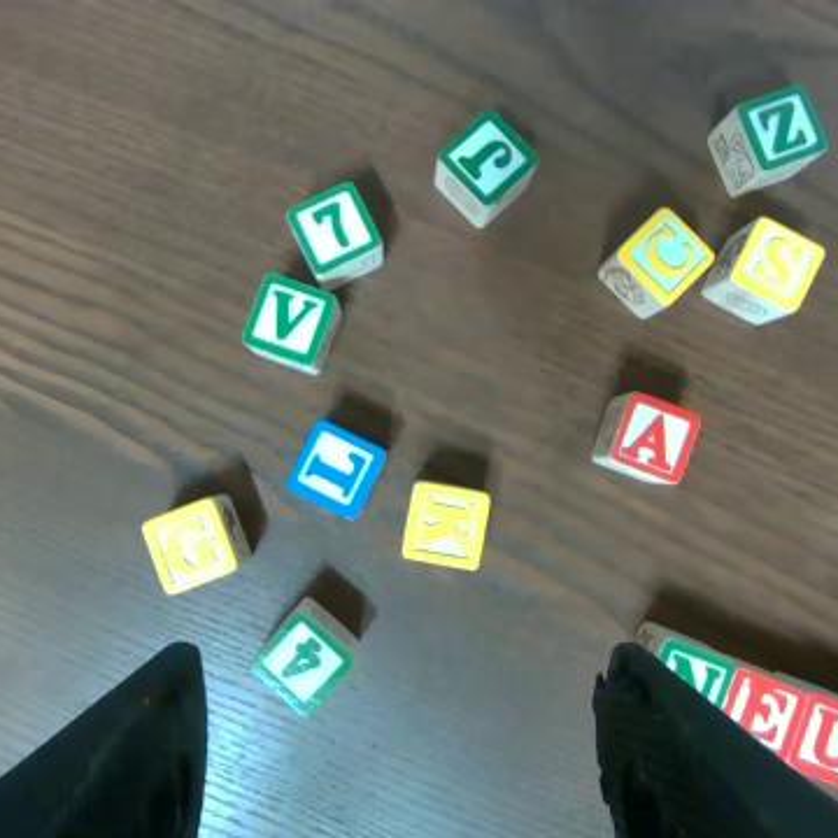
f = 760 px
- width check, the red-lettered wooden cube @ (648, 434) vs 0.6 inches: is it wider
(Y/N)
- Y
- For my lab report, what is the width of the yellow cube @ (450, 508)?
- Around 1.2 inches across.
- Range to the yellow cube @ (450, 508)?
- Roughly 11.5 inches.
